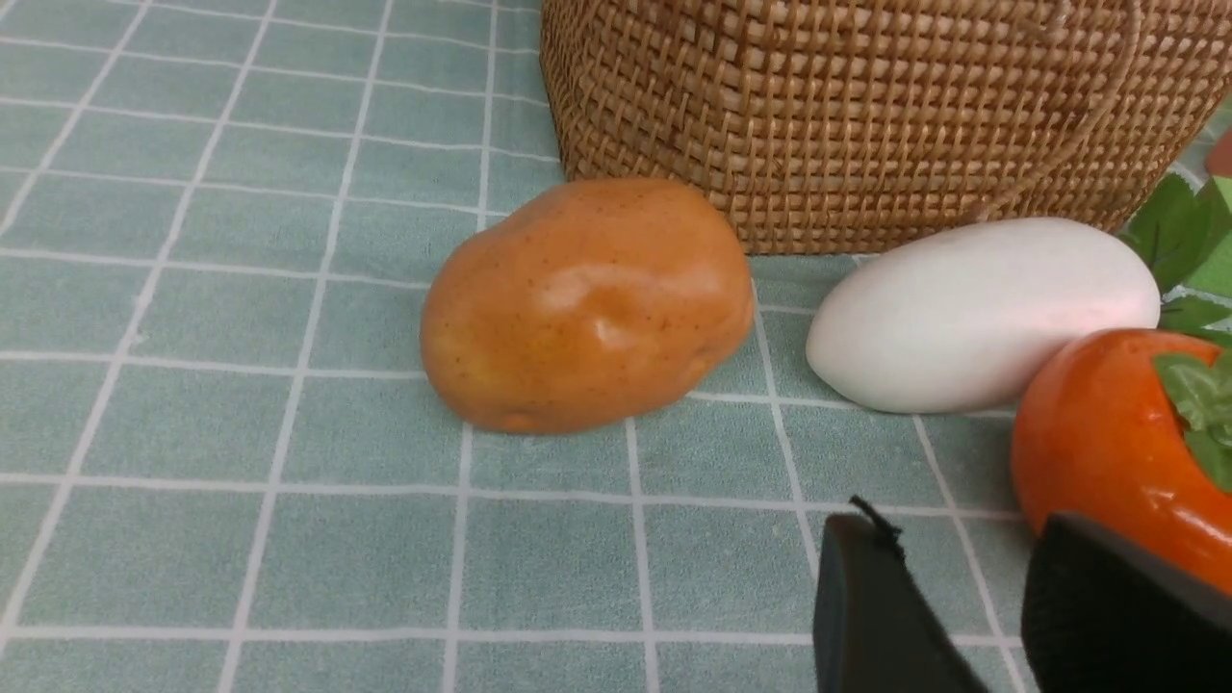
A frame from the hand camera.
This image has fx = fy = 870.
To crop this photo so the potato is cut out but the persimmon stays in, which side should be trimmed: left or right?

left

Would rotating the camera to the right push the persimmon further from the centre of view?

no

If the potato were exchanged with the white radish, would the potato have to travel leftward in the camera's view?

no

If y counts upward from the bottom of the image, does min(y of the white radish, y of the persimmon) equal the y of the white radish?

no

